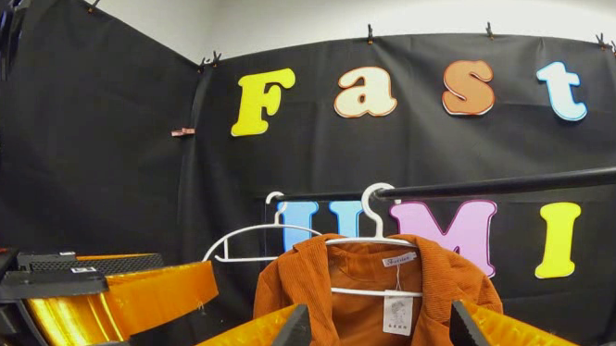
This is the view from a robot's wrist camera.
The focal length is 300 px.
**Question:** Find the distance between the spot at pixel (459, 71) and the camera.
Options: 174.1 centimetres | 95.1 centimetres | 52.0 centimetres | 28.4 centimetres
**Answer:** 95.1 centimetres

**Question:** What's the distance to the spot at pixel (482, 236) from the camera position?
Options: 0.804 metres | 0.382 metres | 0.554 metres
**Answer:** 0.804 metres

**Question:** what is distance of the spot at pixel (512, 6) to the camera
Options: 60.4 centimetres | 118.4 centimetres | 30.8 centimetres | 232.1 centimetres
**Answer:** 118.4 centimetres

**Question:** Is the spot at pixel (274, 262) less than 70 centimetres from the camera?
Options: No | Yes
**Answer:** Yes

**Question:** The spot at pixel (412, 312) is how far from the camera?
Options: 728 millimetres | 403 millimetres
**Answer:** 403 millimetres

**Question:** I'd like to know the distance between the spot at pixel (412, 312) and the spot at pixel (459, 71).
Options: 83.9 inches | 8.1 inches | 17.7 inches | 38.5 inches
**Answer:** 38.5 inches

